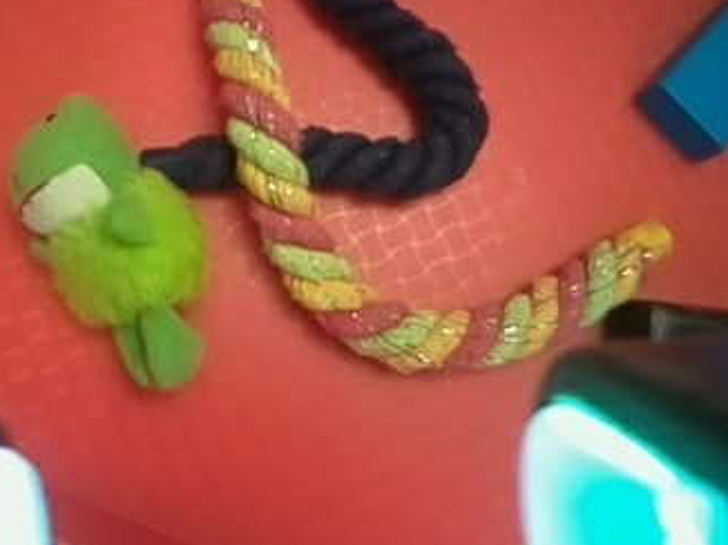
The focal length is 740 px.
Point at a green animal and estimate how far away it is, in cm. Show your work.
Position in the image: (119, 240)
Endpoints: (65, 297), (180, 190)
Size in pixels = sqrt((180 - 65)^2 + (297 - 190)^2) = 157 px
Physical size ≈ 3.8 cm
Depth = focal length * physical size / size in pixels = 740 * 3.8 / 157 = 17.9 cm
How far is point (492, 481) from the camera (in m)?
0.199
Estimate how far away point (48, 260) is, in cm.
18.3
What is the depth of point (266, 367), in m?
0.197
